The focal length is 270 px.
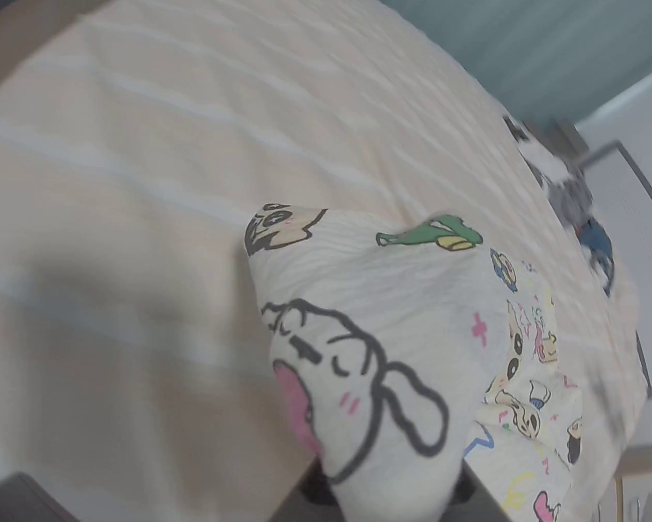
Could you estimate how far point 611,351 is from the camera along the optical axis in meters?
0.415

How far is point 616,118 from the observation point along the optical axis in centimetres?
95.8

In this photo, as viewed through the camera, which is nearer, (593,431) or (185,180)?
(185,180)

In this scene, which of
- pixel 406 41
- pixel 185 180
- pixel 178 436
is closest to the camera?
pixel 178 436

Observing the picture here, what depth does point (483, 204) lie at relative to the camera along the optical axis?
0.320 m

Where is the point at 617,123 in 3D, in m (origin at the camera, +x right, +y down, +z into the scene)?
(1.844, -0.953, 0.957)

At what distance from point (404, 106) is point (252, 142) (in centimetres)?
24.8

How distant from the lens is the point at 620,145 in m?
0.930

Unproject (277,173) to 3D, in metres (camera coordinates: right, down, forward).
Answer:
(-0.034, -0.059, 0.181)

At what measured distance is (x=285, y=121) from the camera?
20.7cm

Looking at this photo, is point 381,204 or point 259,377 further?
point 381,204

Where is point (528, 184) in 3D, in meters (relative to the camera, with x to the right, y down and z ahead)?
(0.494, -0.198, 0.525)

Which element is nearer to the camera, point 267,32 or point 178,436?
point 178,436

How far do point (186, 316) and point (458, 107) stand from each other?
0.595m

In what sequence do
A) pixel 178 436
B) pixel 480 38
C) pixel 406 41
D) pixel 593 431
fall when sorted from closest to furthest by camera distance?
pixel 178 436, pixel 593 431, pixel 406 41, pixel 480 38

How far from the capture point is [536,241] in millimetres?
374

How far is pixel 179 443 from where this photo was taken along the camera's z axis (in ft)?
0.309

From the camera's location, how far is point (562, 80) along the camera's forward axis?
0.998 metres

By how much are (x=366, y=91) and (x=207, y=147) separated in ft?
0.734

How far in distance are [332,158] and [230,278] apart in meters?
0.130

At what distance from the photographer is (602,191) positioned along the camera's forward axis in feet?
3.402

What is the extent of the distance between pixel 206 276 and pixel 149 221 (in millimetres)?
43

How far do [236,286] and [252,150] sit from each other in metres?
0.098
